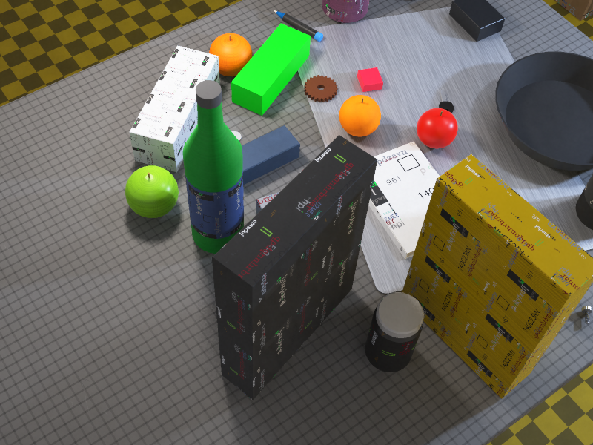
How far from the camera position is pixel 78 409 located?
1.043 meters

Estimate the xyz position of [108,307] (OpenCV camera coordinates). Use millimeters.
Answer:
(-258, 116, 1125)

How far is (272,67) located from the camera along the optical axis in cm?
132.2

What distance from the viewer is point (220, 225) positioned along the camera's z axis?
3.674 feet

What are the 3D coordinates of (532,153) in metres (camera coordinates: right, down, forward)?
(0.366, -0.106, 1.272)

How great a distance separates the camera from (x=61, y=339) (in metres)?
1.096

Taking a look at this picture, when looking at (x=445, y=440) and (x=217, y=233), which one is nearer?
(x=445, y=440)

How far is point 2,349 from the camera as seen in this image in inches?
42.68

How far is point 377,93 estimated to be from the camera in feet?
4.473

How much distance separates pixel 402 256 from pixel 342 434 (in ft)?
0.921

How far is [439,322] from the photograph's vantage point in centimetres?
109.3

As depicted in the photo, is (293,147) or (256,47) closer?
(293,147)

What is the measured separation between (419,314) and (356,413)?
0.159 m

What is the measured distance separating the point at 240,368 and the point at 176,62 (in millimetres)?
530

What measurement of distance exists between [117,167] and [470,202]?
1.937 feet

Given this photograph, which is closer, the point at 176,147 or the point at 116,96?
the point at 176,147

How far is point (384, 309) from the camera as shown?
1.010 metres
